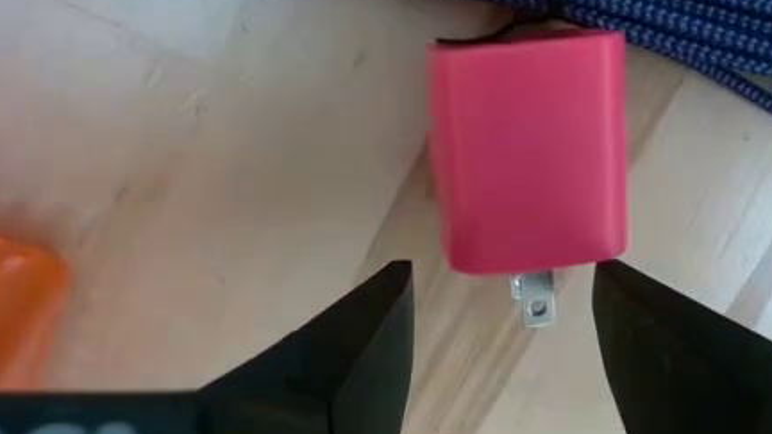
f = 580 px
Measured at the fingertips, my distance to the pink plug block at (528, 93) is 38 millimeters.
